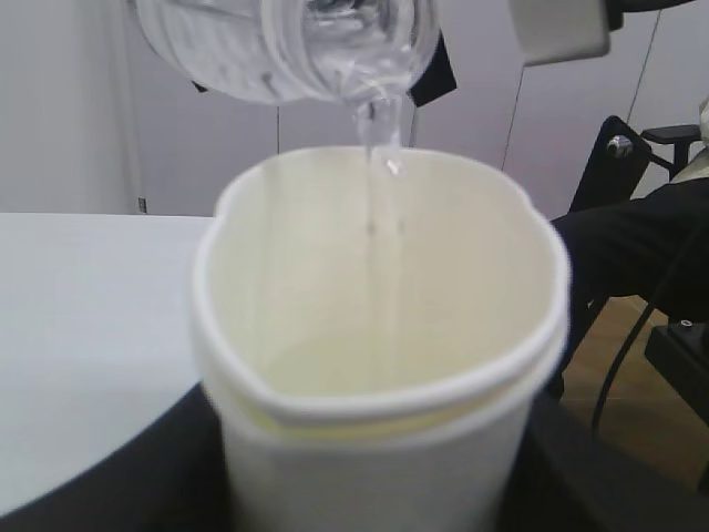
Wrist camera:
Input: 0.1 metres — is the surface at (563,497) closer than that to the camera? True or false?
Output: True.
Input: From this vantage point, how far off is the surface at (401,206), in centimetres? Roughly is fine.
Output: 12 centimetres.
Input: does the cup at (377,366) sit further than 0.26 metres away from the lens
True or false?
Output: False.
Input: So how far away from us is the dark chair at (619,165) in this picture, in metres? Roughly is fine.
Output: 1.17 metres.
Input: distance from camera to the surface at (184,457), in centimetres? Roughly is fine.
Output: 8 centimetres.
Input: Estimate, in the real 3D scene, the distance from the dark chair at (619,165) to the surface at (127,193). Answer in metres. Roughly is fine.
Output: 1.19 metres.
